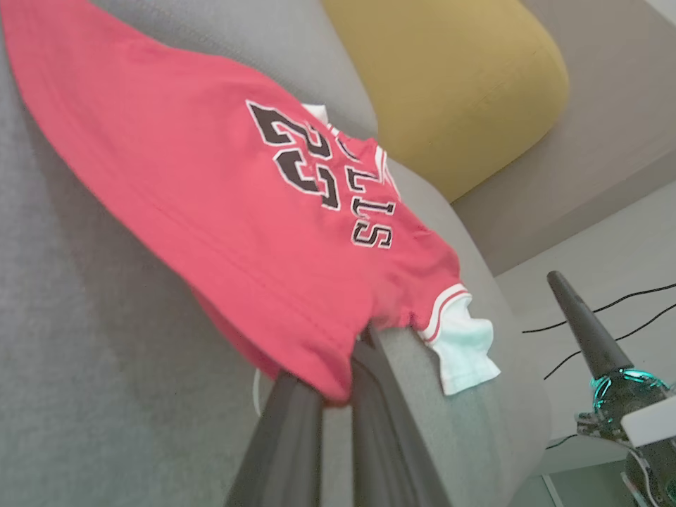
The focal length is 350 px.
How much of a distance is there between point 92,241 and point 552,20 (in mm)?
1132

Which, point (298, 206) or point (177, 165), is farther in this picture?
point (298, 206)

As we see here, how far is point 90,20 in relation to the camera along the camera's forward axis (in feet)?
0.717

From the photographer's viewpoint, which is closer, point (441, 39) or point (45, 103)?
point (45, 103)

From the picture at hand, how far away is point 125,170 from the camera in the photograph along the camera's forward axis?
0.165m

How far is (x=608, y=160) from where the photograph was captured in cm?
76.7

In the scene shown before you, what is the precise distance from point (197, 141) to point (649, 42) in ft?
3.291

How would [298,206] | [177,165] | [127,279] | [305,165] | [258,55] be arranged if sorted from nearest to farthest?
[127,279] < [177,165] < [298,206] < [305,165] < [258,55]

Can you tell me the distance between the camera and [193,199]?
17.4 cm

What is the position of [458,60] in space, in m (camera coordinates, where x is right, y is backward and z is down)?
(0.239, -0.699, -0.386)

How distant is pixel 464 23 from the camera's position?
0.697m

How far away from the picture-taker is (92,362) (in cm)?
13.2

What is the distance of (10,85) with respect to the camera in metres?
0.169

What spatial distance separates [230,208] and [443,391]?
23.4 centimetres

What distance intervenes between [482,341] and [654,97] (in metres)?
0.761

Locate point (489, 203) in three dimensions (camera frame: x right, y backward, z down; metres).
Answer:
(0.406, -0.936, -0.133)

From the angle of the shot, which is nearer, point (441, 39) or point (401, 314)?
point (401, 314)

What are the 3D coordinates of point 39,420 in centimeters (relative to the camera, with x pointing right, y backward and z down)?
(-10.5, -11.3, 5.9)

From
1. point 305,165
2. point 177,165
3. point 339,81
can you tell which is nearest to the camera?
point 177,165

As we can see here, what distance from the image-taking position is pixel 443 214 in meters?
0.553

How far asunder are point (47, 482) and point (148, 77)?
0.734 ft

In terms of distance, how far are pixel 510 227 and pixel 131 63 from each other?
89.0cm

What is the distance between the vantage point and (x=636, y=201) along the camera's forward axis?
0.877 meters
